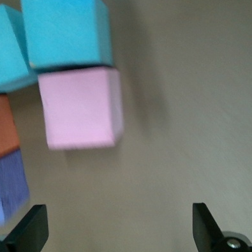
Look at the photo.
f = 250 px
Question: how far left right up down to get on the pink cube at (81, 107)
Give it in inches. Use signs: + is left and up.
Answer: (1.4, 2.4)

Question: How far is the pink cube at (81, 107) in front of your fingers, counting only the direction they point, in inches?
Answer: 2.1

